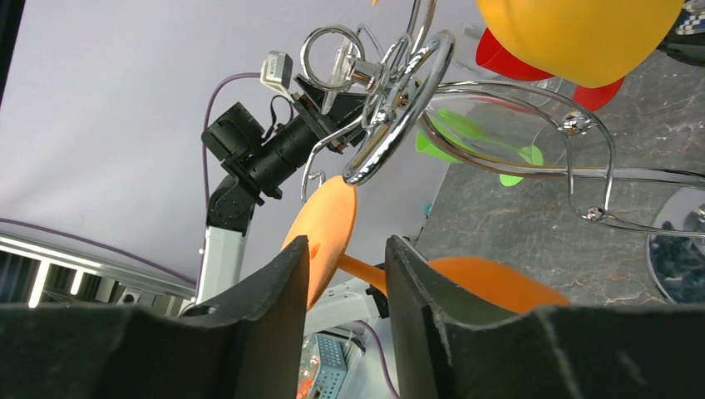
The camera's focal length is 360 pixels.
- the spot at (244, 298) z-depth (cm): 8
- nearer item, the spot at (364, 198) vs the spot at (578, 232): spot at (578, 232)
- camera depth of the spot at (230, 233) (cm): 51
